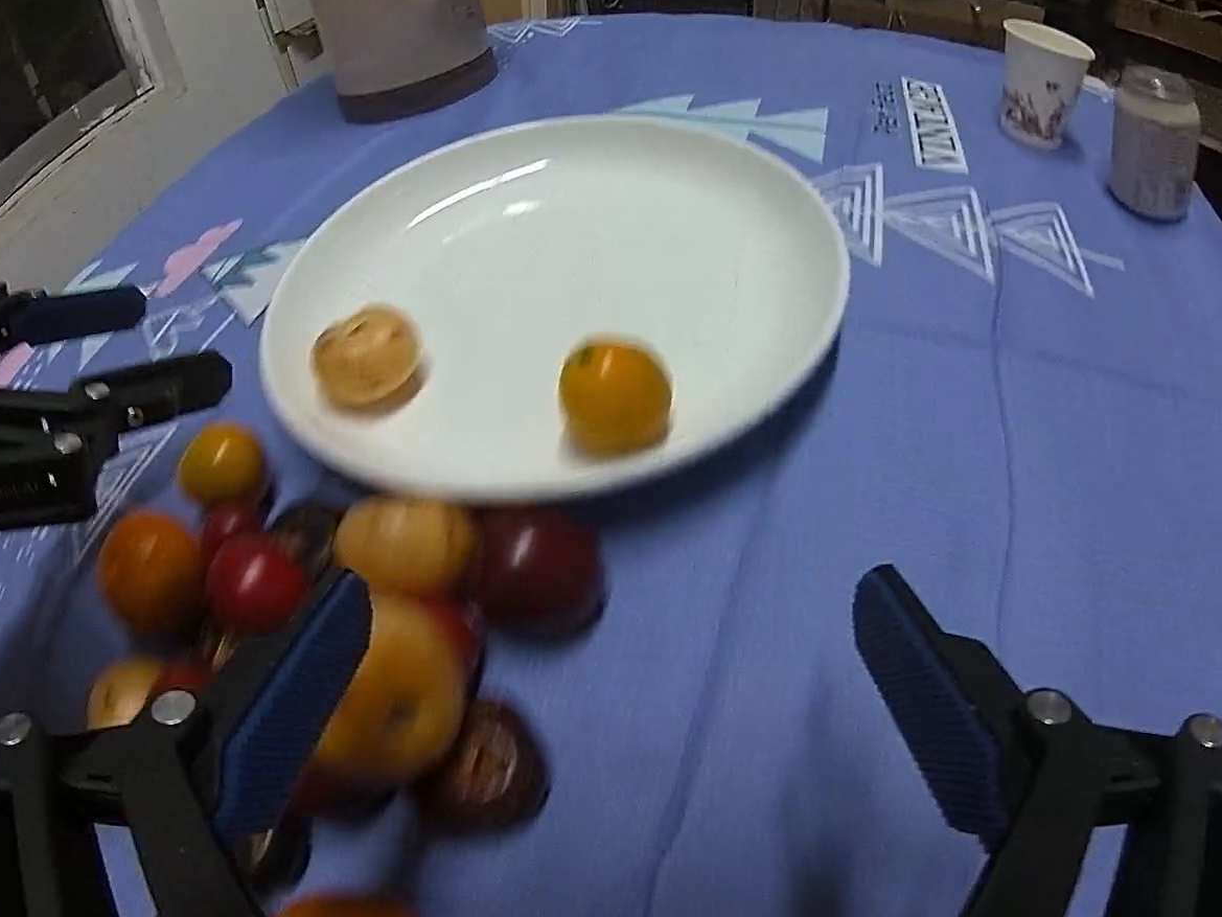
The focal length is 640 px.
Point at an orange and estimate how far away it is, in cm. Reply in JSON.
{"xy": [617, 389], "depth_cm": 20.1}
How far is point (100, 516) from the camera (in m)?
0.238
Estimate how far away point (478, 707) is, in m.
0.156
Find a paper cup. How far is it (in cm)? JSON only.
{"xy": [1046, 64], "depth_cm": 31.9}
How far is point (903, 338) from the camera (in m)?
0.255
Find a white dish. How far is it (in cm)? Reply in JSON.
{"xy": [517, 243], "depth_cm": 32.4}
